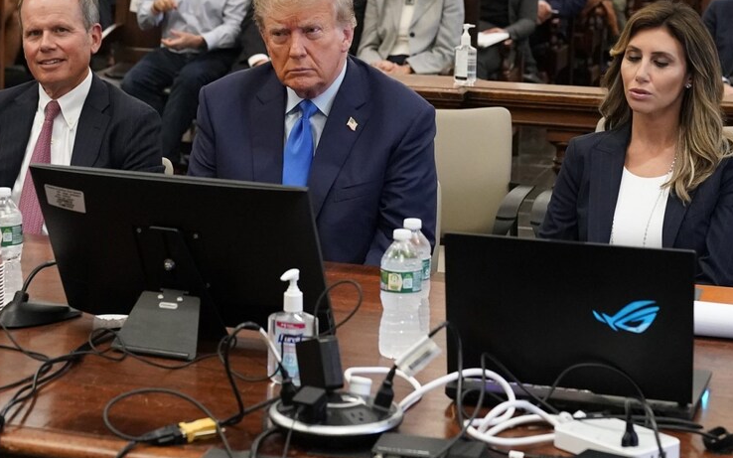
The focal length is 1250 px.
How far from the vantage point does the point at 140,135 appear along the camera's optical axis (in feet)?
10.8

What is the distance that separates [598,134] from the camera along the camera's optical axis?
3.29 m

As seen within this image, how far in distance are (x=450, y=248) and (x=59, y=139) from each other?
1.67m

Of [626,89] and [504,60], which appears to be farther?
[504,60]

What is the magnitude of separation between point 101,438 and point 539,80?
20.1ft

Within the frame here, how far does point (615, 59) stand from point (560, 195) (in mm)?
402

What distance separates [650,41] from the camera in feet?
10.5

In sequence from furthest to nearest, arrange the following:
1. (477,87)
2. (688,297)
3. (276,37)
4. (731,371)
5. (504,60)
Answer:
(504,60) → (477,87) → (276,37) → (731,371) → (688,297)

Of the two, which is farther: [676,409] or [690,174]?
[690,174]

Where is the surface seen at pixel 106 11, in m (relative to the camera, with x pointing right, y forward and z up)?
(-1.81, 8.72, 1.52)

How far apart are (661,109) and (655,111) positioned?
0.02 metres

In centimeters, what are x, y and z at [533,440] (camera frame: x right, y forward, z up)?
(25, 185, -31)

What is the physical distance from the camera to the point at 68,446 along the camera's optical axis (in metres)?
1.84

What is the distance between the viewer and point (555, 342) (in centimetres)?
196

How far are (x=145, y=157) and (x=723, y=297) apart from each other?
5.02 ft

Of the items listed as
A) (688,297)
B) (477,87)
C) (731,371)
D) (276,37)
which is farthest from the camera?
(477,87)

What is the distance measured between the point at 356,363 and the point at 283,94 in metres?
1.06

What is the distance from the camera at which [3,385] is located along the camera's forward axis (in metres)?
2.08

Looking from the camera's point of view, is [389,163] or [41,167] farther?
[389,163]

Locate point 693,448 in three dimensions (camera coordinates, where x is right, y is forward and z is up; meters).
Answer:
(0.48, 1.86, -0.32)

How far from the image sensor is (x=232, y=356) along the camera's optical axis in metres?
2.26

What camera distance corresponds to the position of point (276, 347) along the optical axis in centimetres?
208

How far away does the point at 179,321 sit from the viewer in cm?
224
